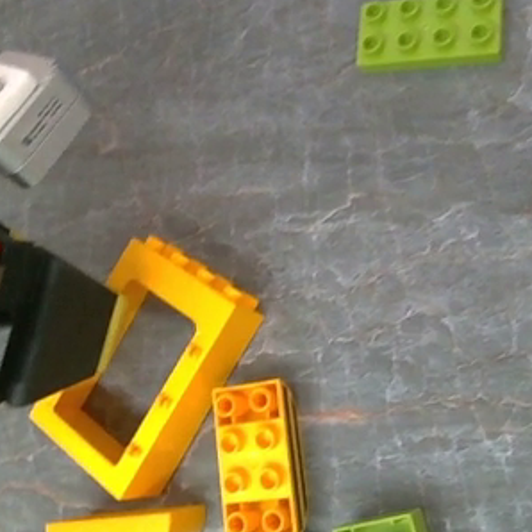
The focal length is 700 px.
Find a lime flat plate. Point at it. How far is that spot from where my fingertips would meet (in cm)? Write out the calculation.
Where the fingertips would meet: pixel (286, 522), depth: about 9.3 cm
Lime flat plate: pixel (431, 27), depth: about 31.2 cm
Forward = object depth - fingertip depth = 31.2 - 9.3 = 21.9 cm
Right of the fingertips: about 6.5 cm
Down from the fingertips: about -13.9 cm
Distance = sqrt(forward^2 + right^2 + down^2) = sqrt(21.9^2 + 6.5^2 + (-13.9)^2) = 26.7 cm
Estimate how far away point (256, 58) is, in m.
0.354
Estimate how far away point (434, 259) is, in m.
0.297
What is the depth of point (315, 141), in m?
0.331
